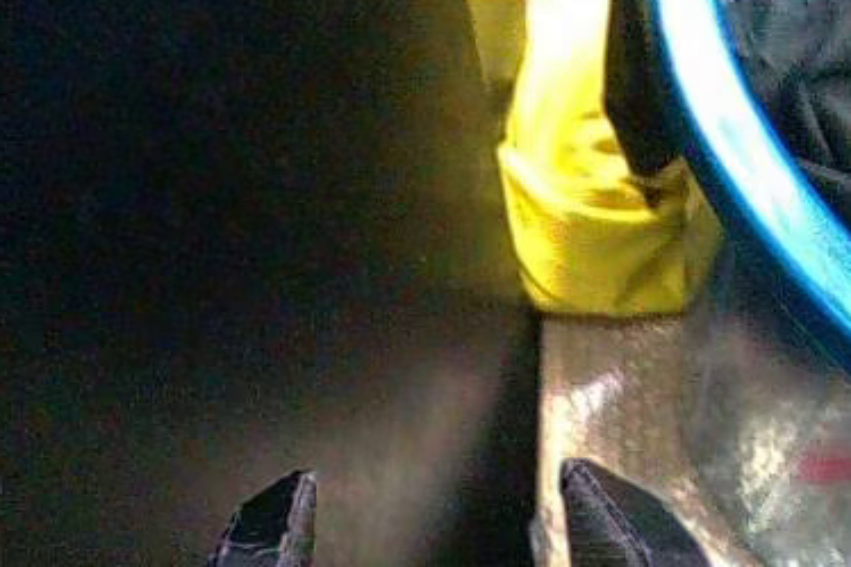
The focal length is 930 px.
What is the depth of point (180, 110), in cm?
16.5
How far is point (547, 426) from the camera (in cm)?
53.5
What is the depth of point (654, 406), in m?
0.485
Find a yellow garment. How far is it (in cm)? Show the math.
Position in the image: (613, 242)
Opposite edges: (539, 4), (641, 313)
Span in the image = √((641 - 539)² + (313 - 4)²) = 325 px
Actual span ≈ 17.2 cm
Distance = focal length · actual span / span in the image = 930 · 17.2 / 325 = 49.2 cm
